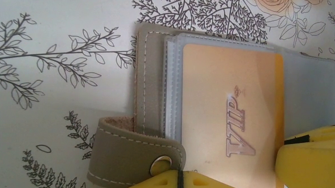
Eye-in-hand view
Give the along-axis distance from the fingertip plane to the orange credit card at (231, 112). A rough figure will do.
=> Close to 2 cm.
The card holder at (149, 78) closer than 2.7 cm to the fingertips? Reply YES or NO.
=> NO.
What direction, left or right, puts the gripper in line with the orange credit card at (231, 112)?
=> Right for the orange credit card at (231, 112).
